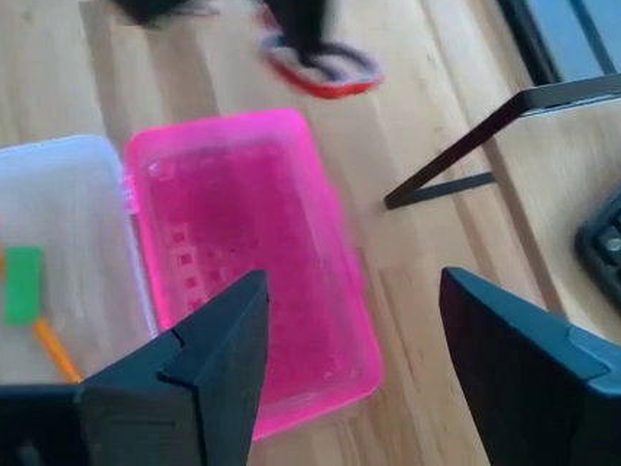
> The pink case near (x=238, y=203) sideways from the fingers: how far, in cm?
That's 7.1 centimetres to the left.
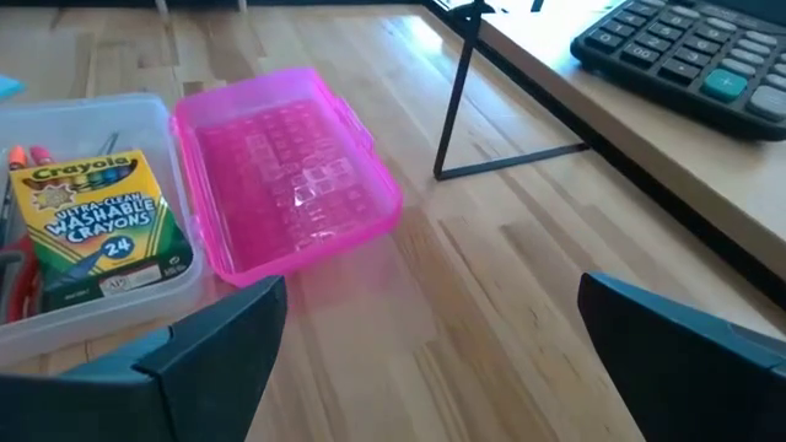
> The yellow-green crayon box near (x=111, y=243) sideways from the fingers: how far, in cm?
That's 17.7 centimetres to the left.
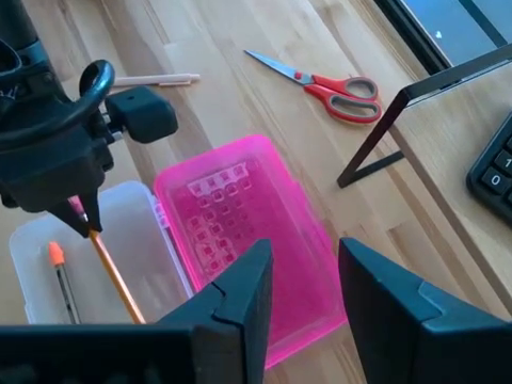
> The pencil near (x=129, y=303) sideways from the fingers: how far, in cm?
That's 15.1 centimetres to the left.
